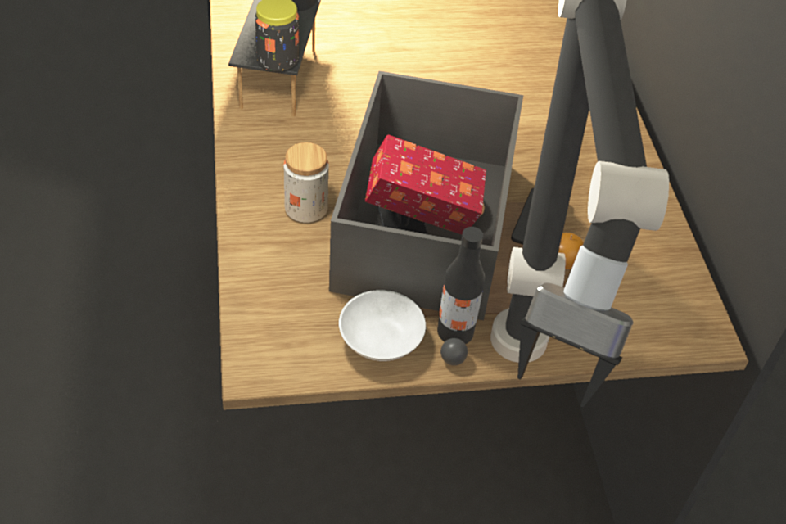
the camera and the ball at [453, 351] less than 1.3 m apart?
no
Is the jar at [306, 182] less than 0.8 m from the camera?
no
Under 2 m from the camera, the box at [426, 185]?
yes
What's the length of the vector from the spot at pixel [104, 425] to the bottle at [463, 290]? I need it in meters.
1.31
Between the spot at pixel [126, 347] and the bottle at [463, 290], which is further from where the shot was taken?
spot at pixel [126, 347]
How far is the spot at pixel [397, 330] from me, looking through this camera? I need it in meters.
1.65
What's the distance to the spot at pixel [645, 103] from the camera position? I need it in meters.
2.09
